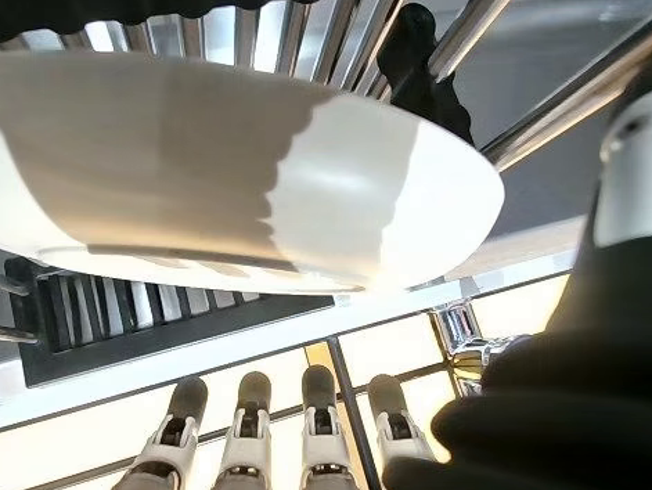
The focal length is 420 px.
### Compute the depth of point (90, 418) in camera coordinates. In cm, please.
37.3 cm

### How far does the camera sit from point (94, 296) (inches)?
9.9 in

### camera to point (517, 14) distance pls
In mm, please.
401 mm

